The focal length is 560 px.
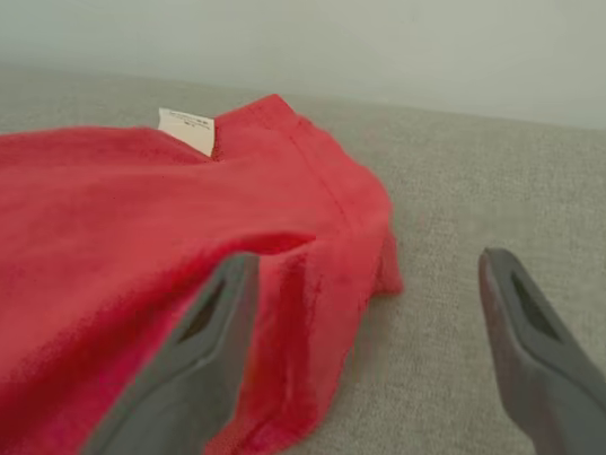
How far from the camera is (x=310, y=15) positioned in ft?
1.481

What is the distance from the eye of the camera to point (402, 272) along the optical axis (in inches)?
8.04

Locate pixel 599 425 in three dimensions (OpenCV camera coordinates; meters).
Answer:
(0.039, 0.026, 0.067)

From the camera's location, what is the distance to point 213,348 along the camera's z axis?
9.0cm

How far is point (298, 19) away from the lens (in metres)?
0.458

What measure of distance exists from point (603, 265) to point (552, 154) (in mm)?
82

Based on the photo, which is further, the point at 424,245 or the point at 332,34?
the point at 332,34

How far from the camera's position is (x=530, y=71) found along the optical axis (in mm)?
409

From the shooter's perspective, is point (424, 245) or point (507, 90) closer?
point (424, 245)

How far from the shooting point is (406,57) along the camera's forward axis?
1.449 ft

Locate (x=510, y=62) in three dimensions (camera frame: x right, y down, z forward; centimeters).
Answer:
(15.9, -12.7, 41.1)

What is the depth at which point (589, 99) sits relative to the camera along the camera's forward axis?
0.404m

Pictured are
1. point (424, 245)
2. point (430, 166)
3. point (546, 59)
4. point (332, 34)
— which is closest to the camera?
point (424, 245)

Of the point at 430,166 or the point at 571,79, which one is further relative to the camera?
the point at 571,79

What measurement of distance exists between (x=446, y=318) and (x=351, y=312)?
0.114 ft

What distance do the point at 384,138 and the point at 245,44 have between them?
24.7cm

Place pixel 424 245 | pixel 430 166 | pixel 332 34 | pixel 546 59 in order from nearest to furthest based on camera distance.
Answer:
pixel 424 245, pixel 430 166, pixel 546 59, pixel 332 34

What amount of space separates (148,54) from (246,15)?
0.372 feet

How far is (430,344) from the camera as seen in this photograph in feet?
0.580

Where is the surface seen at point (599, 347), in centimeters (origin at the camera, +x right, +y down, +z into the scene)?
(9.6, 3.9, 16.5)

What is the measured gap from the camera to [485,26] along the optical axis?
401mm

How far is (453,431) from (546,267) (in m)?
0.078

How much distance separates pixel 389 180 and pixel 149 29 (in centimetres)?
34.9
